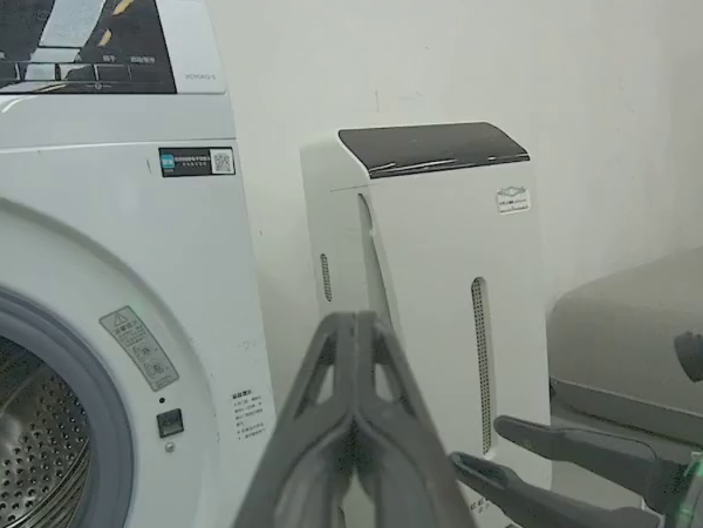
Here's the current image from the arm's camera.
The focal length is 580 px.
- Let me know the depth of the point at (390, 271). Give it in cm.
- 82.5 centimetres
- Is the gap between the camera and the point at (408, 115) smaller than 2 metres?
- yes
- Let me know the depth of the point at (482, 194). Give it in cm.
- 91.3 centimetres
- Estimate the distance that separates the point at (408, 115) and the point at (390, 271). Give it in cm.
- 56.6 centimetres
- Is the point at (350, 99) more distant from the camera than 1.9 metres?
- no
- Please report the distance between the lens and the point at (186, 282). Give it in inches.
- 19.3 inches
